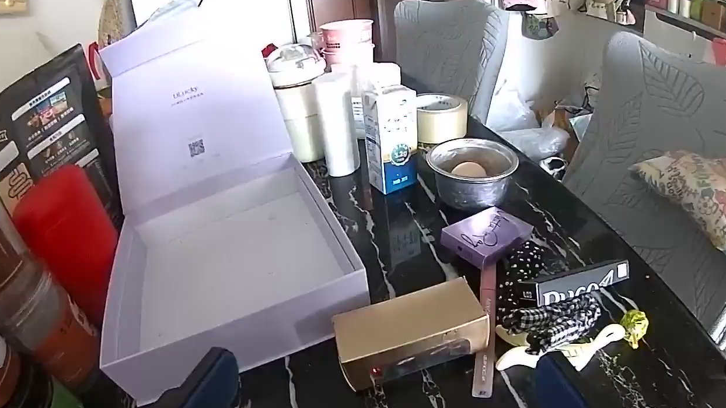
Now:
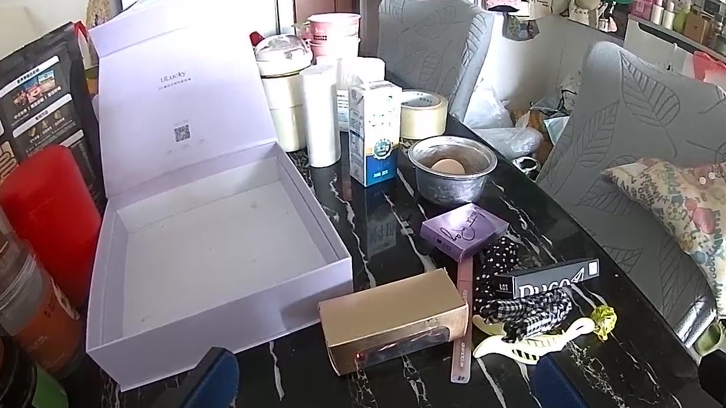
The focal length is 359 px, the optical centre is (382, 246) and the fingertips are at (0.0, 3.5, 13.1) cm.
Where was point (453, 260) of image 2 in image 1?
[475, 268]
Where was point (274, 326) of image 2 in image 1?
[289, 341]
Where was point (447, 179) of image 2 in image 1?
[468, 183]
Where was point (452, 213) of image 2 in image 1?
[474, 218]
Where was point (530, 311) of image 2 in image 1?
[555, 319]
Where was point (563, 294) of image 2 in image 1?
[591, 299]
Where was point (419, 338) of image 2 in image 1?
[438, 351]
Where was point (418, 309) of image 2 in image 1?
[437, 321]
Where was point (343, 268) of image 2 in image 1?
[358, 280]
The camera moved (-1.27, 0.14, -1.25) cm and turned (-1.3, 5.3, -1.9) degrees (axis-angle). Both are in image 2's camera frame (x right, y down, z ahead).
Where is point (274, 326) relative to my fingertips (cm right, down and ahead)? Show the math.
Match in image 1: (289, 341)
Lens distortion: small
Without the rotation = (289, 341) rotated by (1.3, -5.3, 1.9) degrees = (250, 331)
Disparity in x = 250 - 274 = -24 px
Pixels from centre = 250 - 382 = -132 px
Depth = (focal length × move right - pixels from centre × move ahead) / disparity = (359 × (-1.27) - (-132) × (-1.25)) / (-24) = (-455.93 - 165) / (-24) = -620.93 / (-24) = 25.9 cm
Right of the camera ≈ -8.2 cm
Down from the camera ≈ 6.1 cm
Offset = (right, down, depth) - fingertips = (-8.2, 6.1, 25.9) - (0.0, 3.5, 13.1) = (-8.2, 2.6, 12.8) cm
Between the fingers? no
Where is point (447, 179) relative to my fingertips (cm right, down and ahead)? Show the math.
Match in image 1: (468, 183)
Lens distortion: small
Without the rotation = (468, 183) rotated by (1.3, -5.3, 1.9) degrees = (436, 178)
Disparity in x = 436 - 447 = -11 px
Pixels from centre = 436 - 382 = 54 px
Depth = (focal length × move right - pixels from centre × move ahead) / disparity = (359 × (-1.27) - 54 × (-1.25)) / (-11) = (-455.93 - (-67.5)) / (-11) = -388.43 / (-11) = 35.3 cm
Right of the camera ≈ 6.6 cm
Down from the camera ≈ -6.8 cm
Offset = (right, down, depth) - fingertips = (6.6, -6.8, 35.3) - (0.0, 3.5, 13.1) = (6.6, -10.3, 22.2) cm
Between the fingers? no
